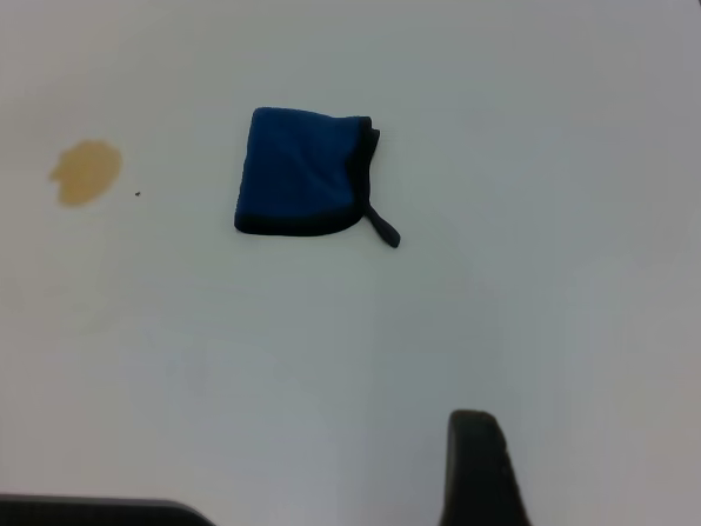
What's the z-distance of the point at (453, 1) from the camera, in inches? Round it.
It's about 28 in away.

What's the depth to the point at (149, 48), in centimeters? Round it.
Maybe 68 cm.

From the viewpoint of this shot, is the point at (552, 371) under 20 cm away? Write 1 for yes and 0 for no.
0

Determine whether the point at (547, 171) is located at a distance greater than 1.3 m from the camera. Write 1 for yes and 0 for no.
0

